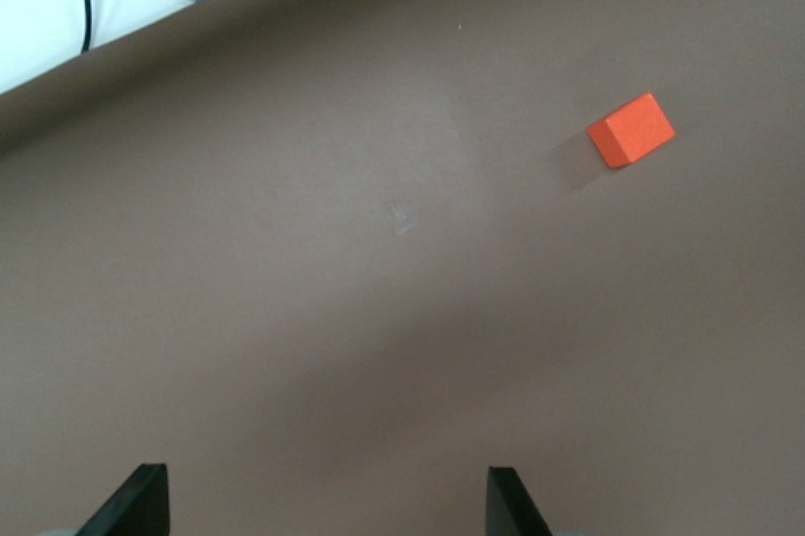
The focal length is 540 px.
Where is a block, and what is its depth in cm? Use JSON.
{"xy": [636, 128], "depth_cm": 50.9}
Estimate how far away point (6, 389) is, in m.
0.58
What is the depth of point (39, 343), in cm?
57.5
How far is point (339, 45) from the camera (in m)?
0.55
